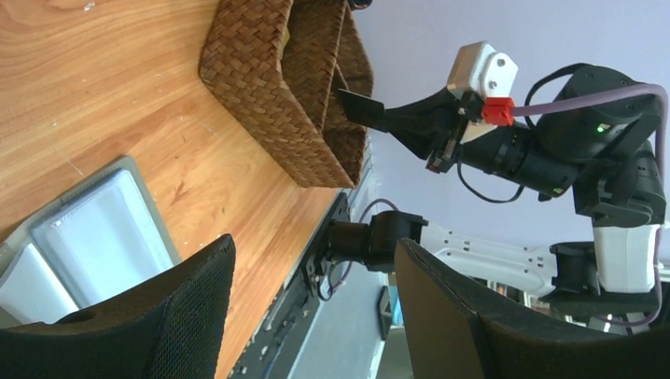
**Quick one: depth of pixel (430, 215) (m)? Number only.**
0.944

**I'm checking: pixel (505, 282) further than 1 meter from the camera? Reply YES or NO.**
NO

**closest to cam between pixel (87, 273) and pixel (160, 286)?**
pixel (160, 286)

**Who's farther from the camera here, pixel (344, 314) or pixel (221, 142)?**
pixel (344, 314)

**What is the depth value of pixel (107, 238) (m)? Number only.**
0.252

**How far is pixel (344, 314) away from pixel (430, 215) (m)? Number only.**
0.323

